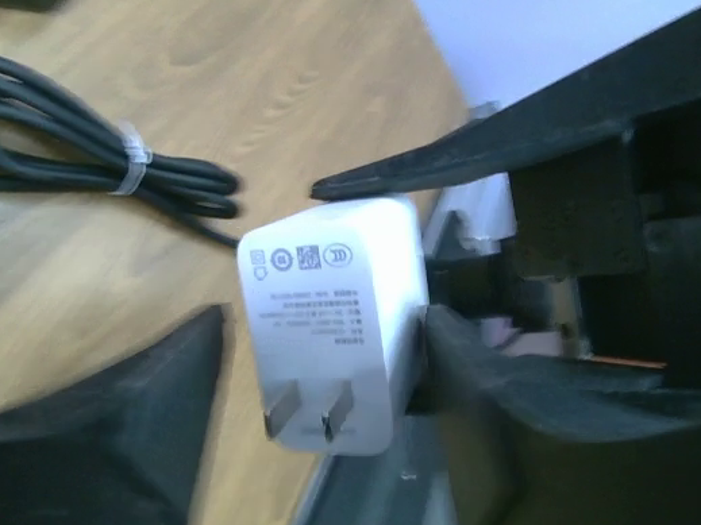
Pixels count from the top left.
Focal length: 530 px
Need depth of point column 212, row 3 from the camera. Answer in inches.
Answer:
14.2 inches
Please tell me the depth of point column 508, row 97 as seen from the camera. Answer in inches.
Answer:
27.3 inches
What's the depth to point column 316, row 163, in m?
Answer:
0.424 meters
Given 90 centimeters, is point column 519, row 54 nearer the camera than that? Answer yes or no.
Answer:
yes
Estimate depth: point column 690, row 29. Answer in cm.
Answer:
11.5 centimeters
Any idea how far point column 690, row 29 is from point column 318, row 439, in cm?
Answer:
12.4 centimeters
